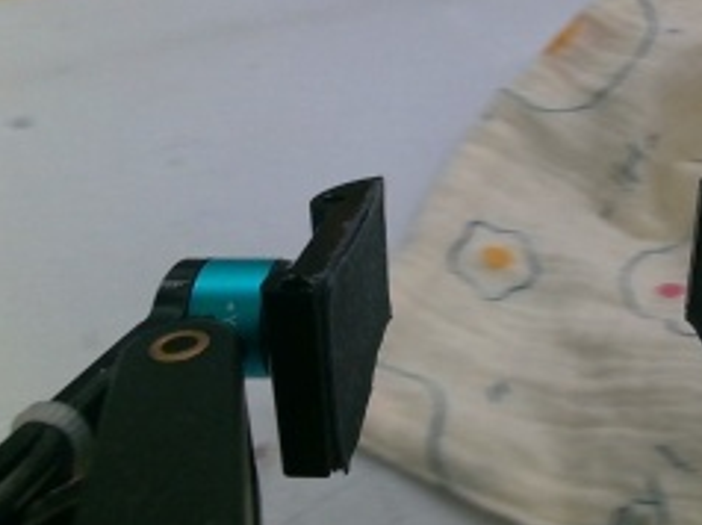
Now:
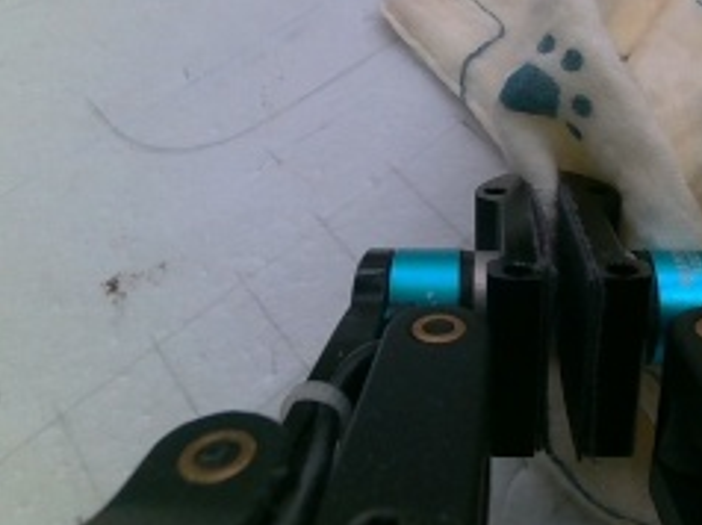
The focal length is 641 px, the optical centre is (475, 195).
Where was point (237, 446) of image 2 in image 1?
on the gripper
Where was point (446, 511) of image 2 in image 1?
on the gripper
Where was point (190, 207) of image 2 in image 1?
hidden
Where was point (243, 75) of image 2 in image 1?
hidden
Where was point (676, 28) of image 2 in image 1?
out of view
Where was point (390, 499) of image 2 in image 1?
on the gripper
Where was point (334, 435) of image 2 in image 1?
on the gripper
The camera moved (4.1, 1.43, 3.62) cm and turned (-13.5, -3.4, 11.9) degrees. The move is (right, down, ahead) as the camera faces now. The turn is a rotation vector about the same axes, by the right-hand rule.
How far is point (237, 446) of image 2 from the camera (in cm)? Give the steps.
Match in image 1: it moves with the camera, so can't triangulate
Depth by eye ≈ 5.7 cm
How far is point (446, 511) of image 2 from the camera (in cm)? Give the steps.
Match in image 1: it moves with the camera, so can't triangulate
Depth by eye ≈ 4.8 cm
